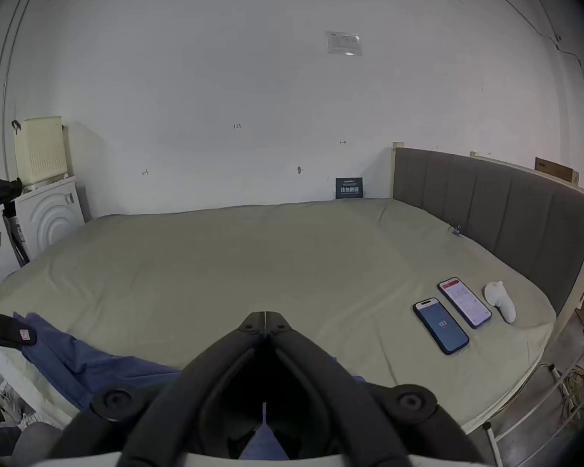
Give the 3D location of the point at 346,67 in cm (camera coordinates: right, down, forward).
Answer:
(35.4, -96.0, 98.3)

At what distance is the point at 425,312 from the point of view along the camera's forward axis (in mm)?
397

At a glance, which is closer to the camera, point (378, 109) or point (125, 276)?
point (125, 276)

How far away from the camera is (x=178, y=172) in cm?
112.4

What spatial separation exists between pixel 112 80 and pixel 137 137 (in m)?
0.490

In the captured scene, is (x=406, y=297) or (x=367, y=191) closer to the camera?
(x=406, y=297)

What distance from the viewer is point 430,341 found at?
33.4cm

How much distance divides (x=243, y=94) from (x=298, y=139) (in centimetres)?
40.5

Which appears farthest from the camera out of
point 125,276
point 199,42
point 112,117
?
point 112,117

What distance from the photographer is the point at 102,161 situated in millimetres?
1009

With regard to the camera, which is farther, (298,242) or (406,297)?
(298,242)

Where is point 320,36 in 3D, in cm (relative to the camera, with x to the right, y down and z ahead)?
(20.9, -113.8, 88.7)

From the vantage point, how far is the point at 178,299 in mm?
455

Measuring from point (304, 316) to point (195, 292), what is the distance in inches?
10.75

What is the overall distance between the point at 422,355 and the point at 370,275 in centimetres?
25.9

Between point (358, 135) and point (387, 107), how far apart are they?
0.942ft

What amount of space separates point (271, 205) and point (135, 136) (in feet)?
3.196

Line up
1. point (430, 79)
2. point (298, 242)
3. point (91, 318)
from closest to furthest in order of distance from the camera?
point (91, 318) → point (298, 242) → point (430, 79)

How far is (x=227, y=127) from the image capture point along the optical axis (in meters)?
1.060

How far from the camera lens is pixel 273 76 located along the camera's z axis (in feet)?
3.187

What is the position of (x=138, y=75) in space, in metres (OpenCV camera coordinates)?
(-0.920, -0.972, 0.826)

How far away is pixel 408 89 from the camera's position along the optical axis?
1.051 metres

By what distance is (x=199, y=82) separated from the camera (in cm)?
92.6
